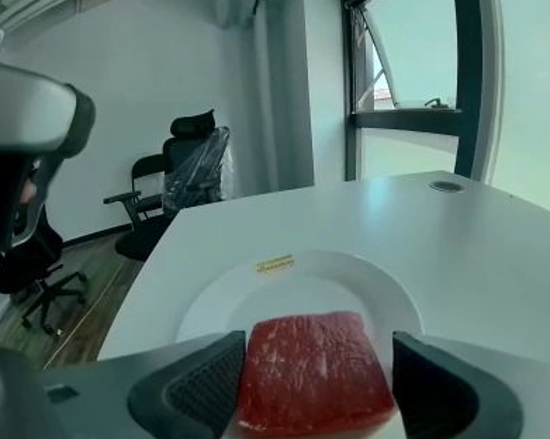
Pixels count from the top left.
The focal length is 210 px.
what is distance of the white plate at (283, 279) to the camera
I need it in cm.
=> 18.4 cm
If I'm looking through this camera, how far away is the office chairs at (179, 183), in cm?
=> 134.8 cm
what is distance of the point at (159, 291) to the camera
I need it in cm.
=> 20.0 cm
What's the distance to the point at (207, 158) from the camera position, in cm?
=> 133.0 cm
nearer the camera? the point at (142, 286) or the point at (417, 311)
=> the point at (417, 311)
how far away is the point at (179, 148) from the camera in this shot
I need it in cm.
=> 143.8 cm
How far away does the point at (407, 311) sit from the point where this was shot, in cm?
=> 11.9 cm
